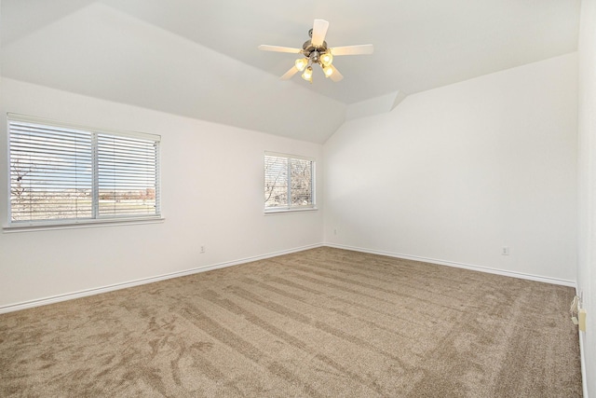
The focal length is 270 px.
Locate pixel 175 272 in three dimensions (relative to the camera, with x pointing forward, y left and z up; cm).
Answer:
(401, 185, -111)

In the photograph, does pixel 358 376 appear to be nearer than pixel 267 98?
Yes

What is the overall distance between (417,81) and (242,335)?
440 centimetres

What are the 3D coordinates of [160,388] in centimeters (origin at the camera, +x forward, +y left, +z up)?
(170, 88, -121)

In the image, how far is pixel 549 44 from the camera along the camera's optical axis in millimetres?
3252

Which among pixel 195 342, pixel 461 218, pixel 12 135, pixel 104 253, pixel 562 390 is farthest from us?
pixel 461 218

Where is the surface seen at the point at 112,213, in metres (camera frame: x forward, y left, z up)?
(3.52, 2.45, -0.20)

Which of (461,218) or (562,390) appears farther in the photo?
(461,218)

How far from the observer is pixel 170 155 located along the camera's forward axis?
3.96m

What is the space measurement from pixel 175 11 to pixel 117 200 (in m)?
2.41

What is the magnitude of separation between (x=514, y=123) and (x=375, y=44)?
7.89ft

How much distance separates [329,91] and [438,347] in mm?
4125

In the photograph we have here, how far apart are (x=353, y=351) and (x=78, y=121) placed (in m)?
3.90

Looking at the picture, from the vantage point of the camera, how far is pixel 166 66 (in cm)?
330

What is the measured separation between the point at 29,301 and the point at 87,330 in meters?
1.13

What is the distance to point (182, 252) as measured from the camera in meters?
4.11

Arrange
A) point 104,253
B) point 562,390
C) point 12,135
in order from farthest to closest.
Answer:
point 104,253
point 12,135
point 562,390

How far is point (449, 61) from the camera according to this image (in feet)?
12.0

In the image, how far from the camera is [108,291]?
3.39 metres

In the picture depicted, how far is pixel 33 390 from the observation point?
66.3 inches

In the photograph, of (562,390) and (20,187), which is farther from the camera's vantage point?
(20,187)

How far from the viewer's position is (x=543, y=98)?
364 cm

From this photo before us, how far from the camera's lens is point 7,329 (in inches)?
96.5
